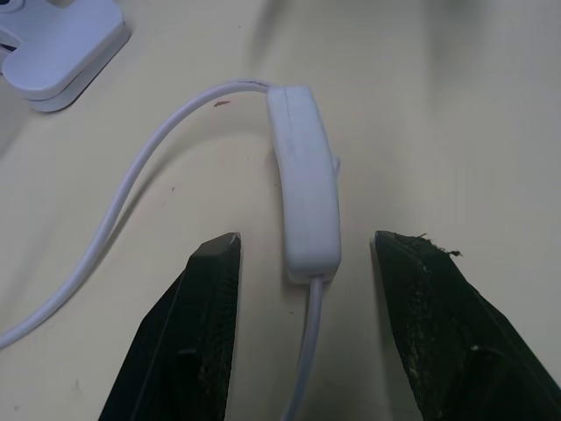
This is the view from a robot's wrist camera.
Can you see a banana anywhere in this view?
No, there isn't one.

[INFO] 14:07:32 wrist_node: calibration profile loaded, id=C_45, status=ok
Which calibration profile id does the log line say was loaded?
C_45

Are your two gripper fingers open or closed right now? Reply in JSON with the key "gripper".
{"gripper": "open"}

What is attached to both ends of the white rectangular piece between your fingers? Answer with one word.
Cord

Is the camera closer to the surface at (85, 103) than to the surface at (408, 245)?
nope

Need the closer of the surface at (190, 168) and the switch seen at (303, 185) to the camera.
the switch seen at (303, 185)

